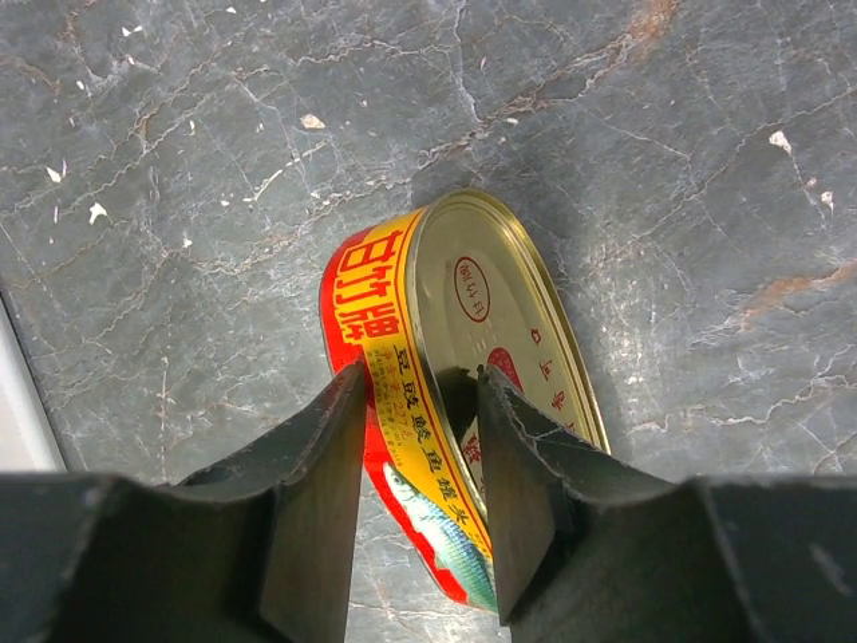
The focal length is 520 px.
What forward advance puts the fingertips level with the tin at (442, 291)? Report lengths in cm.
2.1 cm
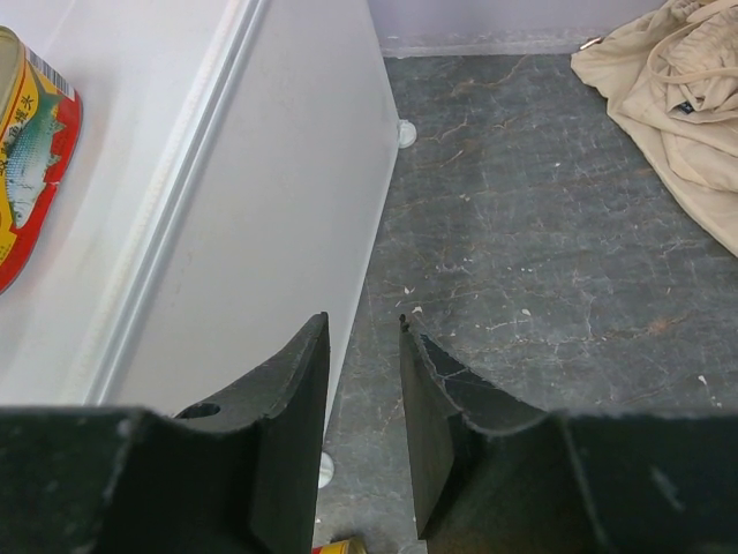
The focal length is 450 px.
What forward advance puts the fingertips level with the tin at (39, 104)?
A. 13.5 cm B. 6.2 cm C. 62.7 cm D. 29.0 cm
A
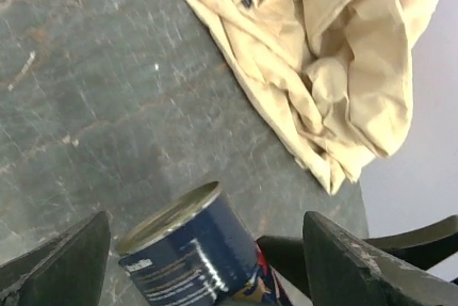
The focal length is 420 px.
What forward advance puts the fingertips level with the dark can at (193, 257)? Report lengths in cm.
1.8 cm
